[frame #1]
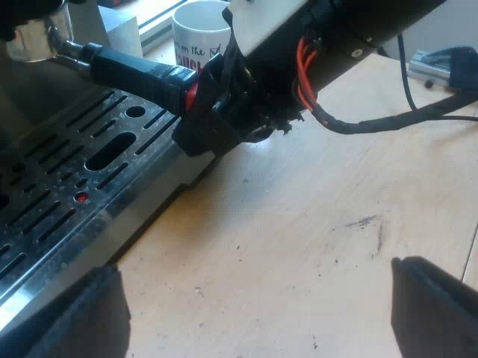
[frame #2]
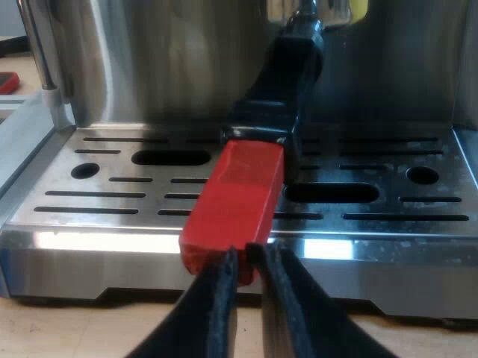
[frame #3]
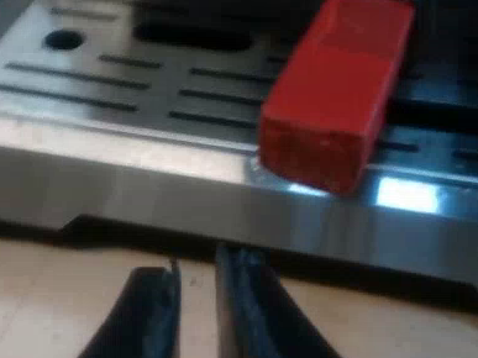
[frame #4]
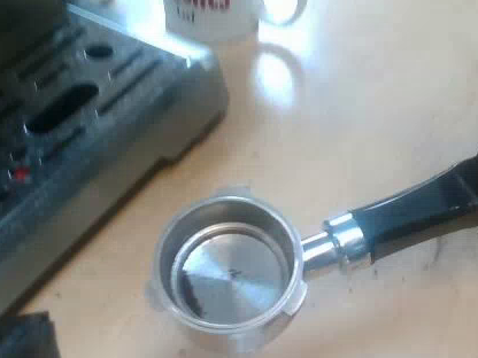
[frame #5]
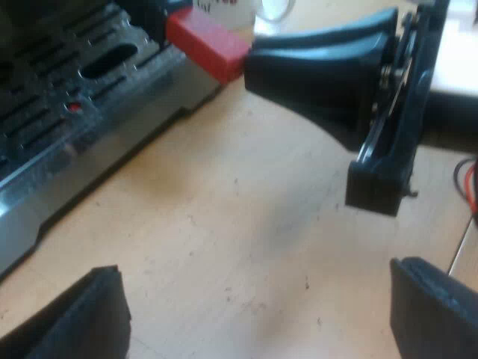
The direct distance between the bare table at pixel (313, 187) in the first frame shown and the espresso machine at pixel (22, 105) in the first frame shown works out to 10.9 in.
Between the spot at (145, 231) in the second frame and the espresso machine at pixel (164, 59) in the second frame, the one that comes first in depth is the spot at (145, 231) in the second frame.
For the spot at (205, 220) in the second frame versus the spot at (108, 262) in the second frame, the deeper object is the spot at (108, 262) in the second frame.
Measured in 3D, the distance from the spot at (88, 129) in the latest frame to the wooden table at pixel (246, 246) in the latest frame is 5.6 in.
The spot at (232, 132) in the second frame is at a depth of 6.5 in.
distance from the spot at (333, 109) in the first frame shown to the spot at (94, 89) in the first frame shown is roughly 10.8 in
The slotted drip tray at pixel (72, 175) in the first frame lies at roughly 14.8 in from the camera.
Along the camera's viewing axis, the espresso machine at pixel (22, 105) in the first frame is 15.5 in out.
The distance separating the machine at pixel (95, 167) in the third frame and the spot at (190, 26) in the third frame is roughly 3.9 in.
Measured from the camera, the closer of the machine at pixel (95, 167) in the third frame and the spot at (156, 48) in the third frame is the machine at pixel (95, 167) in the third frame.
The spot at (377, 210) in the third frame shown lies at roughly 10.6 in from the camera.
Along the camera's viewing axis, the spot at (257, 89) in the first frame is 10.6 in out.
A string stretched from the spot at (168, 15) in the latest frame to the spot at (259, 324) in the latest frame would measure 7.8 in.
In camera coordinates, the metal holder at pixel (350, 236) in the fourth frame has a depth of 12.1 in.
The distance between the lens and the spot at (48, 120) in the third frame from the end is 11.7 in.
